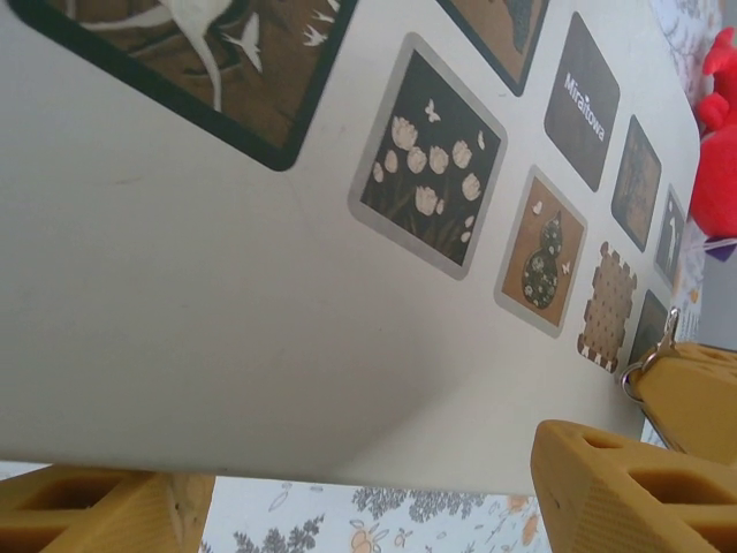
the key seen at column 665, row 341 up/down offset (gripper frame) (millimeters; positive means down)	+24
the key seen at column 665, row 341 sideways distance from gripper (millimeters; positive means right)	+112
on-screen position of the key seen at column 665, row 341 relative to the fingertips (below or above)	above
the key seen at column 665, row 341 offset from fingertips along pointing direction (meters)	0.075
